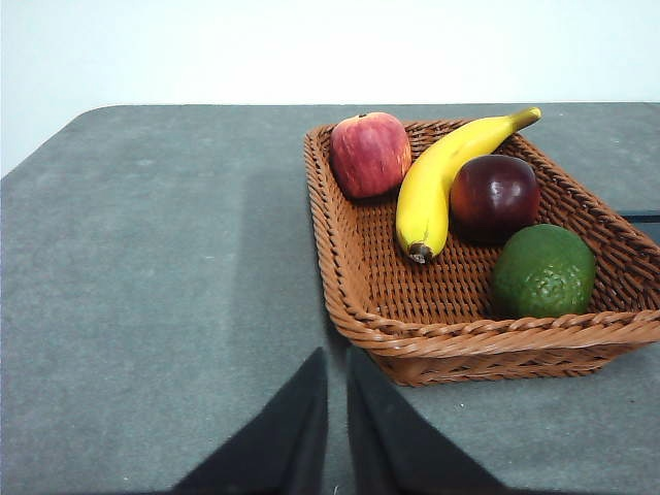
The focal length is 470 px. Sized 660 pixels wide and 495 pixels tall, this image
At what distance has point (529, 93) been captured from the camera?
0.739 m

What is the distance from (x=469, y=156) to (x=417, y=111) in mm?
319

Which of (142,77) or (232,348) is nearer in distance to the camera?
(232,348)

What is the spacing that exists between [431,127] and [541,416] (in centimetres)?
28.8

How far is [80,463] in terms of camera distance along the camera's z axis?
0.220 meters

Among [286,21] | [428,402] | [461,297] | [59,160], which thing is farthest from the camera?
[286,21]

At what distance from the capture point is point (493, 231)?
345 millimetres

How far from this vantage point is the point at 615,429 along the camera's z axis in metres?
0.242

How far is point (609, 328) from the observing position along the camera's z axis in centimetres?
21.8

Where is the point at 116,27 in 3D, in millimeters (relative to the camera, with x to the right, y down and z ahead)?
(-296, -294, 627)

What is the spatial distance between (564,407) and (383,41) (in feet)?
1.872

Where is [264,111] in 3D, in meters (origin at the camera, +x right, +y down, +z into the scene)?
(-0.106, -0.197, 0.677)

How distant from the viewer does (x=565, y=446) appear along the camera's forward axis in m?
0.233

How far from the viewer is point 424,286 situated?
12.77 inches

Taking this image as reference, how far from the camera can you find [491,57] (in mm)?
702

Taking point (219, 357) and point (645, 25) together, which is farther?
point (645, 25)

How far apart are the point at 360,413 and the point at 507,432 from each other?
0.176 meters
